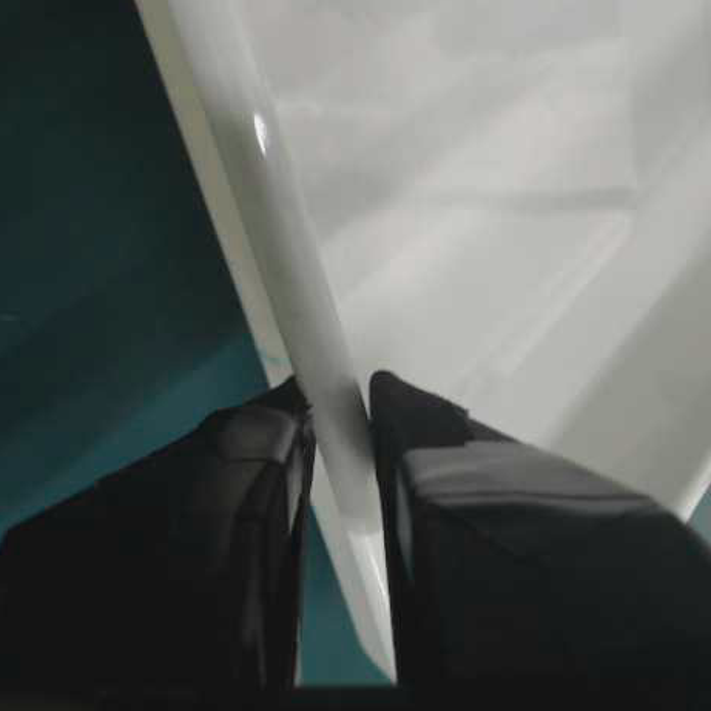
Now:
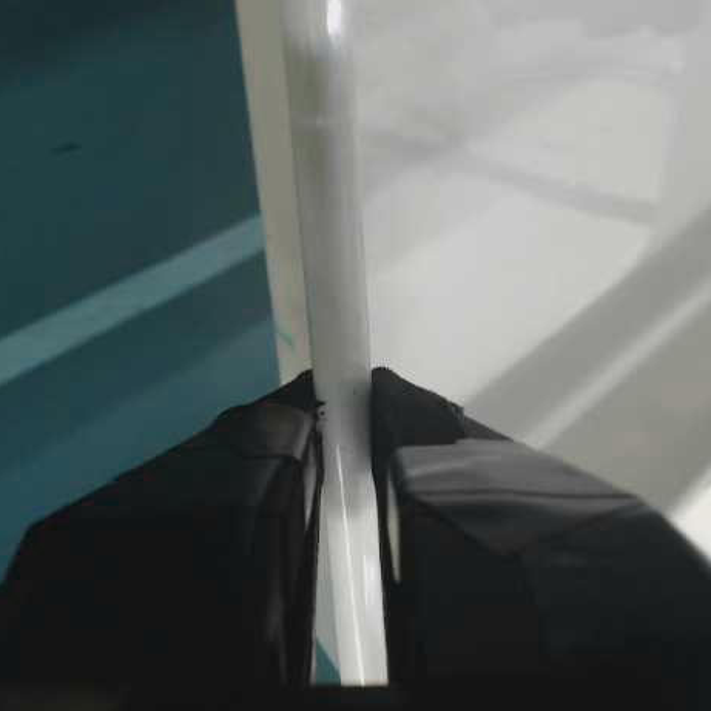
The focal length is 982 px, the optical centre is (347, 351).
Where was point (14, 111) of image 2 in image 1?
[141, 215]
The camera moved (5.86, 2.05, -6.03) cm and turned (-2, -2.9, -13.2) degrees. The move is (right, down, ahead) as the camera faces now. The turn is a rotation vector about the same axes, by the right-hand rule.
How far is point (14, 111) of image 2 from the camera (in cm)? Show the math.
Same point in image 1: (141, 215)
Lens distortion: small
Without the rotation = (141, 215) rotated by (2, 2.9, 13.2) degrees = (231, 144)
Disparity in x = 231 - 14 = 217 px
Pixels from centre = 231 - 347 = -116 px
Depth = (focal length * move right - pixels from centre * move ahead) / disparity = (982 * 5.86 - (-116) * (-6.03)) / 217 = (5754.52 - 699.48) / 217 = 5055.04 / 217 = 23.3 cm
